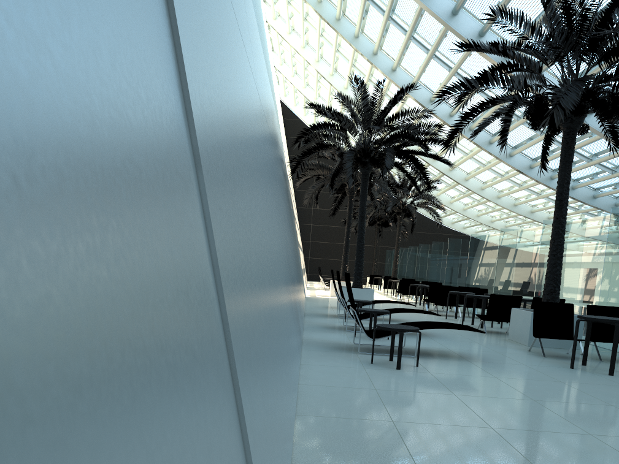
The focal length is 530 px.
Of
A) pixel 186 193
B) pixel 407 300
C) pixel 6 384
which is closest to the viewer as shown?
pixel 6 384

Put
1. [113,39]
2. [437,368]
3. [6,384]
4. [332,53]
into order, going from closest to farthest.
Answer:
[6,384], [113,39], [437,368], [332,53]

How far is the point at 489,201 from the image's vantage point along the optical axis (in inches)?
1171

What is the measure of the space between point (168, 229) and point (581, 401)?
5509 millimetres

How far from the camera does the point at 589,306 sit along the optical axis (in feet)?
30.2

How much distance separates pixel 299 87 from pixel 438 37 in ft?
57.8

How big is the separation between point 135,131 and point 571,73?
31.6 feet

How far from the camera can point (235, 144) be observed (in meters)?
2.96

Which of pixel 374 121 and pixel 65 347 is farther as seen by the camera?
pixel 374 121

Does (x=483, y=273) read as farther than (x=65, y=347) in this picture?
Yes

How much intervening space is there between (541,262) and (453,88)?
484 cm

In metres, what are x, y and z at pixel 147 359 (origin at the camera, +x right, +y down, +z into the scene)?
(-0.29, 0.23, 0.93)

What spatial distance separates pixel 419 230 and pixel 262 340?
3918 centimetres

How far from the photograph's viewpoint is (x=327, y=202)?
135 ft

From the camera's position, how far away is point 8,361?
0.52m

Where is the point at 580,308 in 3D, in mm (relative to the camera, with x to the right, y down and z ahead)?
(5846, 1640, 11451)

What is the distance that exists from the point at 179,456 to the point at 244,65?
4323mm

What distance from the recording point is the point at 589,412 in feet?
16.2

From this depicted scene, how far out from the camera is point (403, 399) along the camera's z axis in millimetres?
4978

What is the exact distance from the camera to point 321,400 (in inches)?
186

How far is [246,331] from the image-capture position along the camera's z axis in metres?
2.14

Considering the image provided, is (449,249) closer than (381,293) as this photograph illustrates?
Yes

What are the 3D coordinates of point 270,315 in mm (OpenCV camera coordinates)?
(-249, 531, 3403)
